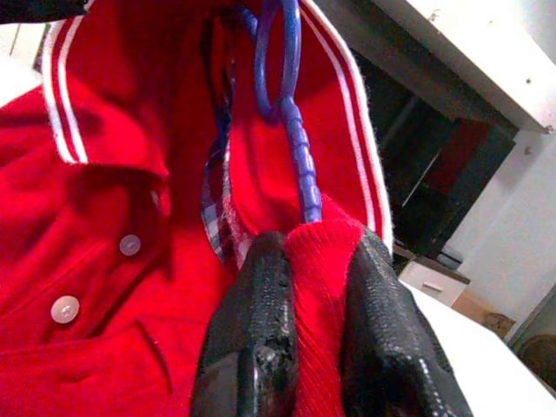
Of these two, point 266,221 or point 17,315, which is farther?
point 17,315

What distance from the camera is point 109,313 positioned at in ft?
0.583

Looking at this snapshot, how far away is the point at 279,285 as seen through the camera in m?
0.065

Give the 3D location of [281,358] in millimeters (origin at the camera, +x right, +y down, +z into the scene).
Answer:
(1, 24, 56)

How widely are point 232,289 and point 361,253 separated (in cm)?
2.6

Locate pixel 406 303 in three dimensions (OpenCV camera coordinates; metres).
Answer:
(0.023, 0.017, 0.062)

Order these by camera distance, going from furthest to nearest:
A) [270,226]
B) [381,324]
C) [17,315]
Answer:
[17,315], [270,226], [381,324]

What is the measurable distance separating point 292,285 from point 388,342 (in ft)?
0.065

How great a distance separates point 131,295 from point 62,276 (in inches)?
1.33

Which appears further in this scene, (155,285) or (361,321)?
(155,285)

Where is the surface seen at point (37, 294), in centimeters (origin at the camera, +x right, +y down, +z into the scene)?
(-11.5, 4.2, 16.9)

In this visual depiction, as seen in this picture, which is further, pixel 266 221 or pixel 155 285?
pixel 155 285

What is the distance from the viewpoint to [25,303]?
16.6cm

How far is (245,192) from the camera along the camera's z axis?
0.390 feet

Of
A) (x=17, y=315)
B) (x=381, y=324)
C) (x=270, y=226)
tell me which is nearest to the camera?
(x=381, y=324)

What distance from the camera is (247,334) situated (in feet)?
0.186

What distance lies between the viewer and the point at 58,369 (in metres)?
0.153

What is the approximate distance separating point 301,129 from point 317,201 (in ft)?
0.095

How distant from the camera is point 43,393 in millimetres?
147

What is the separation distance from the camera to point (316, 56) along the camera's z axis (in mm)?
117

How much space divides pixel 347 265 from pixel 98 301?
0.507 feet

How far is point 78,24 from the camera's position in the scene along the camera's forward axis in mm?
146
